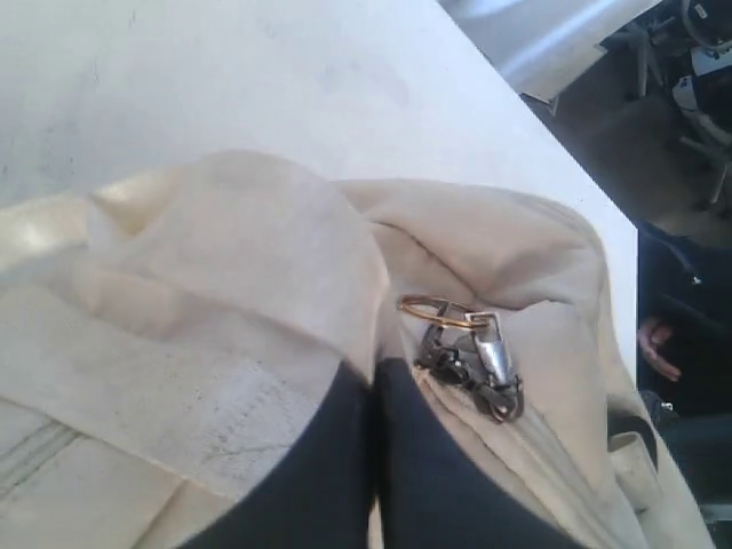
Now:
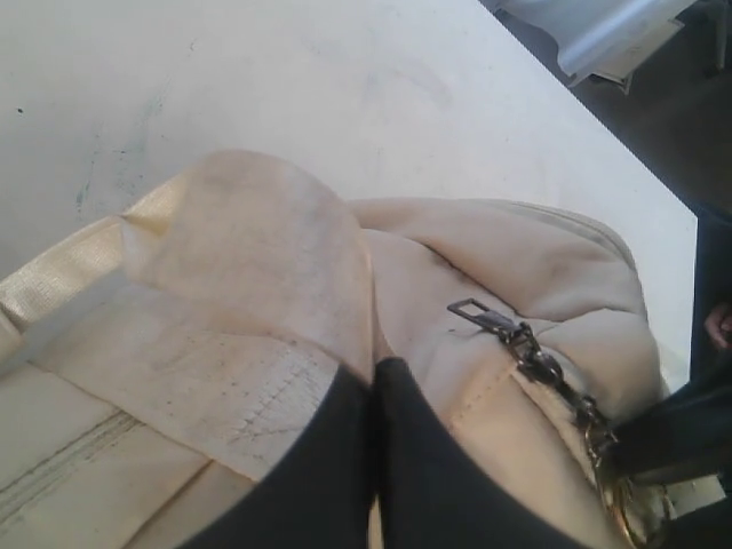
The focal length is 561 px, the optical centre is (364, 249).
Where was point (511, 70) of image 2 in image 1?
[465, 74]
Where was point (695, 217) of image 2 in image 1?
[635, 229]
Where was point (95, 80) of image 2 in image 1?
[18, 49]
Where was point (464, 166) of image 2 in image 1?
[422, 167]
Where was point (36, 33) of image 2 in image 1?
out of view
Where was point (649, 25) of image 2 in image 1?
[577, 48]
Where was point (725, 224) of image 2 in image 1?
[655, 236]
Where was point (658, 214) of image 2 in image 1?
[603, 223]
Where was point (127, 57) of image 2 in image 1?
[57, 27]
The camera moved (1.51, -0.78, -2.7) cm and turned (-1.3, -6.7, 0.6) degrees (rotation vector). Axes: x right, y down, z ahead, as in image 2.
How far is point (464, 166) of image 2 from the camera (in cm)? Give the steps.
In image 1: (422, 167)
Lens distortion: small
Without the rotation = (422, 167) rotated by (1.3, 6.7, -0.6) degrees = (489, 151)
Disparity in x = 489 - 464 = 25 px
Pixels from centre = 489 - 364 = 125 px
Depth = (focal length * move right - pixels from centre * move ahead) / disparity = (561 * 1.51 - 125 * (-2.7)) / 25 = (847.11 - (-337.5)) / 25 = 1184.61 / 25 = 47.4 cm
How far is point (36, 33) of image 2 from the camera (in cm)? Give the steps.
In image 1: out of view, so can't triangulate
Estimated depth ≈ 31.9 cm
